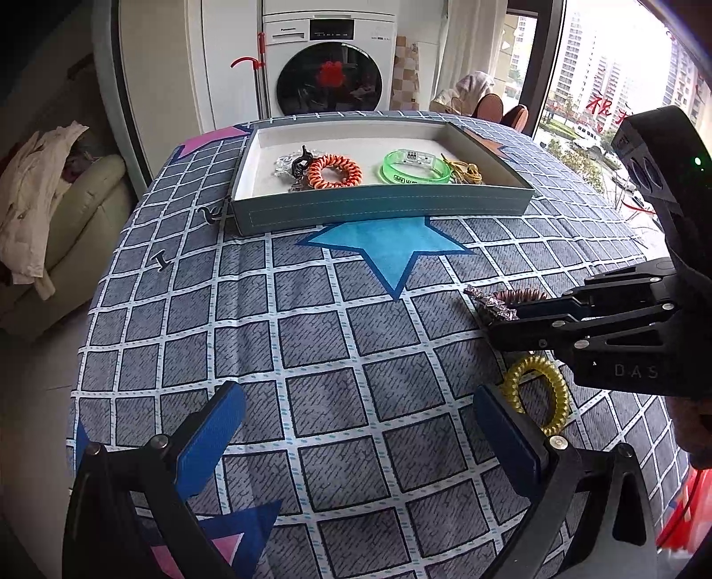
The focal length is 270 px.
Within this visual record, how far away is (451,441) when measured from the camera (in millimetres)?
127

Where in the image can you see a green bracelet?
[416,166]

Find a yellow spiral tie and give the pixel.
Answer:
(541, 394)

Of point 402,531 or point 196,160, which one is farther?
point 196,160

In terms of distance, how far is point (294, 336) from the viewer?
158mm

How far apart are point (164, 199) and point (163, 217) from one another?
1.93 inches

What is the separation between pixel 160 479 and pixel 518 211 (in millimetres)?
337

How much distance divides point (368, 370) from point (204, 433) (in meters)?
0.095

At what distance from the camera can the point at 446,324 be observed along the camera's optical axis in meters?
0.169

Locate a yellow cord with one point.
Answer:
[465,172]

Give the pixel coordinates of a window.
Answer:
(623, 89)

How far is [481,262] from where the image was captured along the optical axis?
20.7cm

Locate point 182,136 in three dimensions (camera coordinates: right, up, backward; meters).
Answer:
(-0.659, 0.626, -0.725)

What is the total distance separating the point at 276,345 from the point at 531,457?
0.138 meters

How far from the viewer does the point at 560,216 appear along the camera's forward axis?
10.58 inches

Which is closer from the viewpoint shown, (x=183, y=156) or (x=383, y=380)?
(x=383, y=380)

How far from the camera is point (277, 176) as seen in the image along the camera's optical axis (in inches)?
10.54

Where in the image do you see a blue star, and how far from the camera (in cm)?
[387,247], 20.9 cm

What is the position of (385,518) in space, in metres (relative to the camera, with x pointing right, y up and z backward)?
(0.012, -0.102, -0.102)

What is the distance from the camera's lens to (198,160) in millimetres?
325

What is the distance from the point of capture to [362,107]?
1098 millimetres

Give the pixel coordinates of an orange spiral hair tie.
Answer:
[335, 170]
